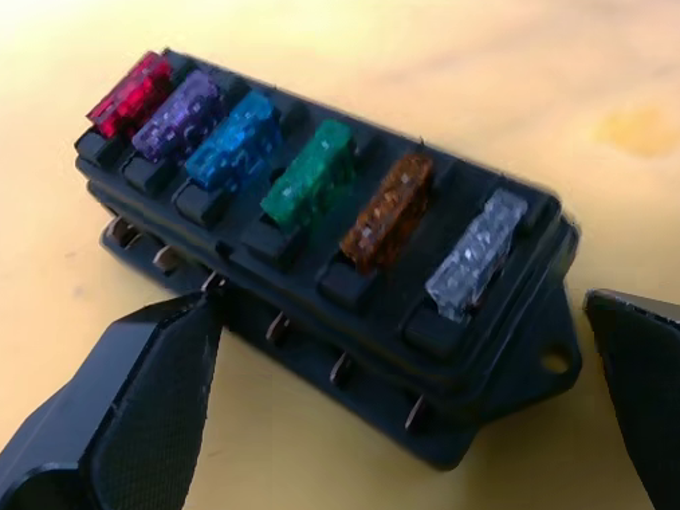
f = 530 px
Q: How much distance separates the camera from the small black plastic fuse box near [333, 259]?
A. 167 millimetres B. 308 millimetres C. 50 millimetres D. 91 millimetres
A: D. 91 millimetres
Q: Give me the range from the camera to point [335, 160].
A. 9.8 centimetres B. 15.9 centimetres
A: A. 9.8 centimetres
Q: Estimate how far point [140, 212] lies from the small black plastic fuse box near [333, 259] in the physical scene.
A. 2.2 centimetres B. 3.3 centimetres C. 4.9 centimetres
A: C. 4.9 centimetres
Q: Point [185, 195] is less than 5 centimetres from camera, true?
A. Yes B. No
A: B. No
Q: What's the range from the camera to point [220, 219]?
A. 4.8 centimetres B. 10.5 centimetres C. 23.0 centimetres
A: B. 10.5 centimetres
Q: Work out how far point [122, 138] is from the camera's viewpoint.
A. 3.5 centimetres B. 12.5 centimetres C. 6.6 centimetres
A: B. 12.5 centimetres
